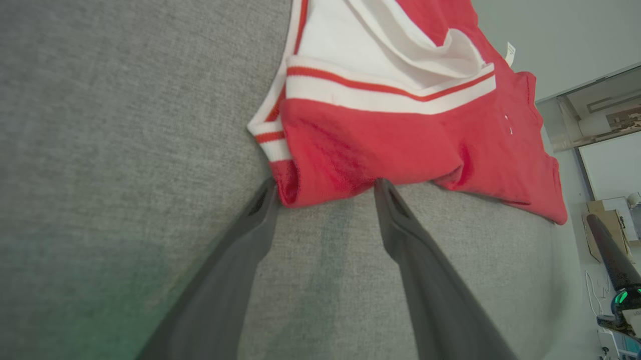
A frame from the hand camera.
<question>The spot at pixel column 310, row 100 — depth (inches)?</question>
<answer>Approx. 3.9 inches</answer>
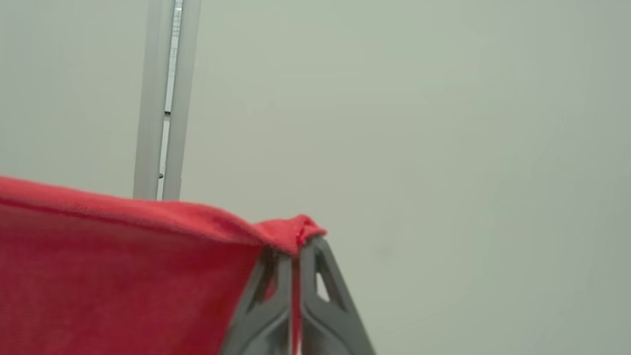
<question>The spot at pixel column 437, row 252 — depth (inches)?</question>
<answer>Approx. 29.1 inches</answer>
